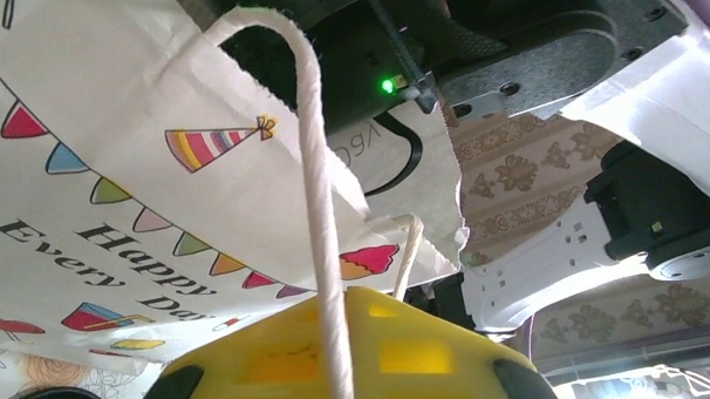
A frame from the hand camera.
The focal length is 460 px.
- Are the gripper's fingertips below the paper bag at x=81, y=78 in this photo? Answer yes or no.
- yes
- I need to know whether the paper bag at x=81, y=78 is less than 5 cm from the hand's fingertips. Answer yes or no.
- no
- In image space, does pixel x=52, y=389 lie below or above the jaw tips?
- below
